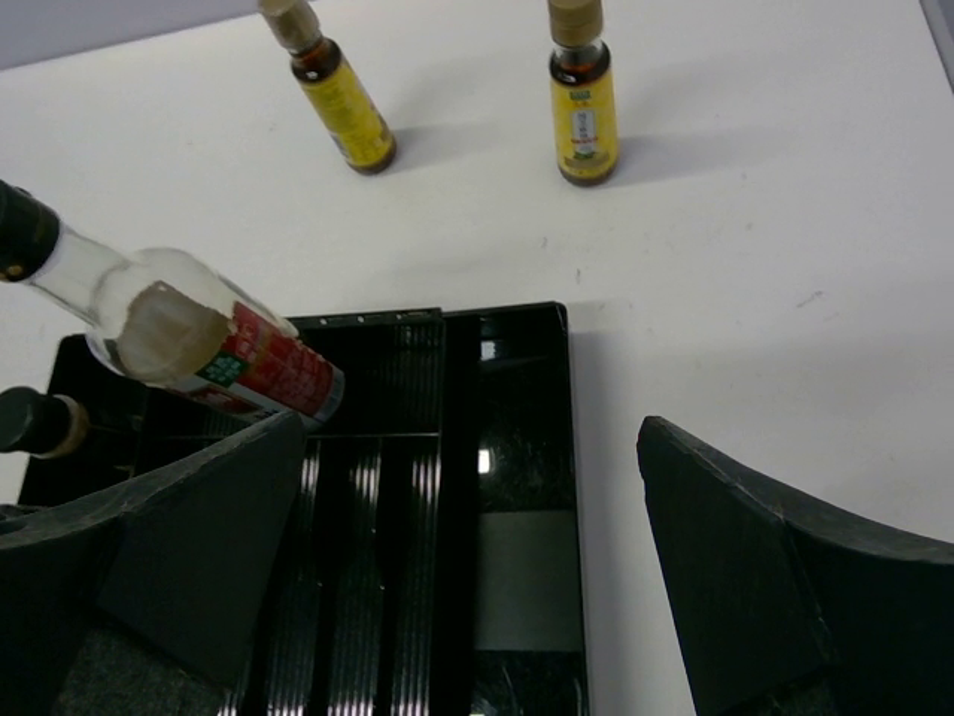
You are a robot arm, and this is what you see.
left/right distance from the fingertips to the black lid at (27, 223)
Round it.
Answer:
left by 15 cm
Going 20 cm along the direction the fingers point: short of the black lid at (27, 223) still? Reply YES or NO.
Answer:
NO
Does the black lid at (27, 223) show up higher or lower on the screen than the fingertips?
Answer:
higher
